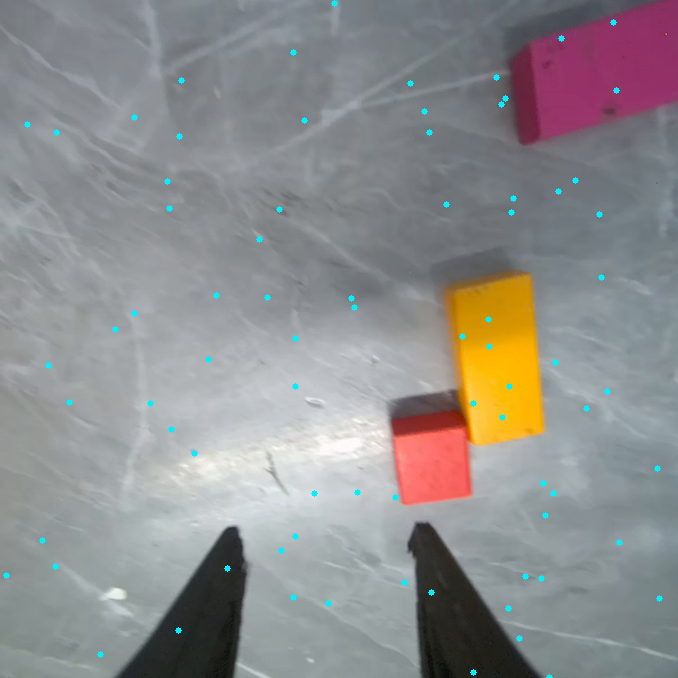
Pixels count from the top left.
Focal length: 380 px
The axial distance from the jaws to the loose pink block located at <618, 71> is 8.4 centimetres.
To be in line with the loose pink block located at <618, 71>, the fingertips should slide 9.3 centimetres right.
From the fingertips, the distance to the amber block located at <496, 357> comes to 9.0 centimetres.
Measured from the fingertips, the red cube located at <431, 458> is 7.3 centimetres away.
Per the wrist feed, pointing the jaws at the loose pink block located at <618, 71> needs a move up.
